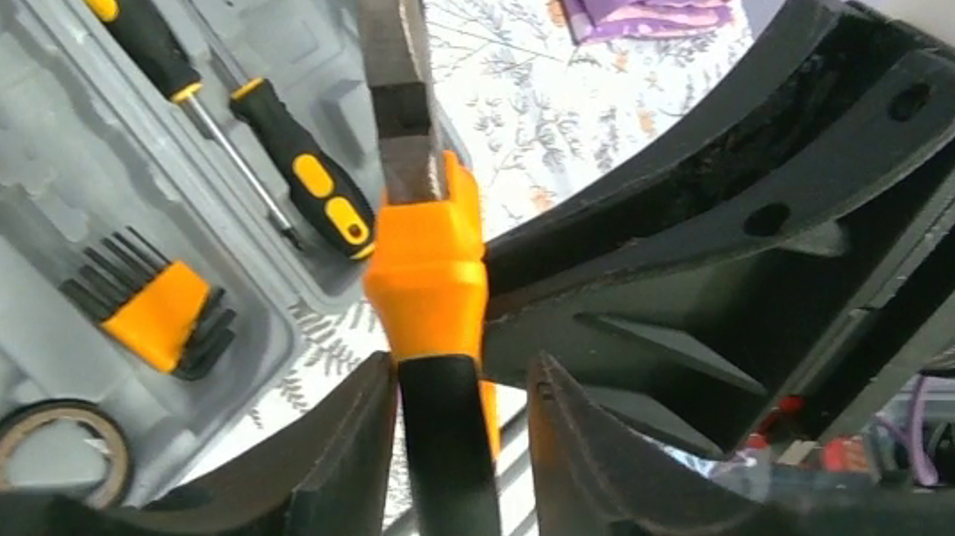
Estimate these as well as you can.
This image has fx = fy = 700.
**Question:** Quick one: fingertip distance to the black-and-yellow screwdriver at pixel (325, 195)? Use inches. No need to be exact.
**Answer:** That's about 6 inches.

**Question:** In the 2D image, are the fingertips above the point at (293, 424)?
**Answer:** Yes.

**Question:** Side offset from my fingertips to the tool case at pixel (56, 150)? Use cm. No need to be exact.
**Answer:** Roughly 14 centimeters left.

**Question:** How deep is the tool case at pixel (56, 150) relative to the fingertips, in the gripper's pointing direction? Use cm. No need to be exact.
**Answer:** The tool case at pixel (56, 150): 11 centimeters.

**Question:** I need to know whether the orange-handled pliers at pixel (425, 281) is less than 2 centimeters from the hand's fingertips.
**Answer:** no

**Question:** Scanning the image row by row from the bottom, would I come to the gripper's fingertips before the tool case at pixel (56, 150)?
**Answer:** Yes.

